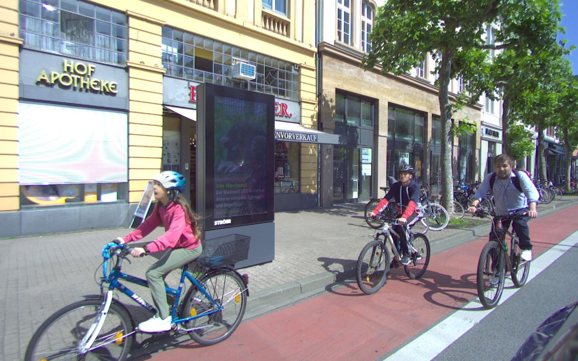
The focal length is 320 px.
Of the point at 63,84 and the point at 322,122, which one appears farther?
the point at 322,122

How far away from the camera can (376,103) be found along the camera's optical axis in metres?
14.8

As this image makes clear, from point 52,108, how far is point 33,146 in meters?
0.89

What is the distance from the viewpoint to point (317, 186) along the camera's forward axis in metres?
12.5

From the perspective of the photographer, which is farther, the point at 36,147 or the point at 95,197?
the point at 95,197

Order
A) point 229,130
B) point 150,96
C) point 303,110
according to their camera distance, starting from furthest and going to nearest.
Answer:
point 303,110 > point 150,96 > point 229,130

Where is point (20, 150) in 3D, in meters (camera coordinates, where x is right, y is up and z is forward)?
(-5.52, 0.60, 6.57)

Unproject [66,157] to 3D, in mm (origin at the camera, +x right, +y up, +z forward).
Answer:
(-4931, 498, 7114)

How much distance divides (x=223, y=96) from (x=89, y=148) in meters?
4.67

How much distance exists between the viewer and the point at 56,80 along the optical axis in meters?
6.90

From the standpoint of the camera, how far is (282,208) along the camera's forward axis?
11.2 metres

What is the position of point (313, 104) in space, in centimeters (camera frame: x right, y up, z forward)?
(93, 274, 1206)

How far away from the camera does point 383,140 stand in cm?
1505

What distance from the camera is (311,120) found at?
12043 millimetres

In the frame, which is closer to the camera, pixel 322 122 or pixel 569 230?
pixel 569 230

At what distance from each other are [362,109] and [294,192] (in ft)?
17.1

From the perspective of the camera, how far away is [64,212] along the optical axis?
7.00 meters

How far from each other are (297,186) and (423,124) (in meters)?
9.87

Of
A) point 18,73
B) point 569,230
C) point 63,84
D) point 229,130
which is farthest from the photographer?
point 569,230

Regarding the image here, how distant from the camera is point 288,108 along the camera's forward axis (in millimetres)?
11383

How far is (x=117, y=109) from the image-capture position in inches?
305

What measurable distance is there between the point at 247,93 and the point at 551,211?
14314 millimetres

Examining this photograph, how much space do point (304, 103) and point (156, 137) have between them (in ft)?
18.1
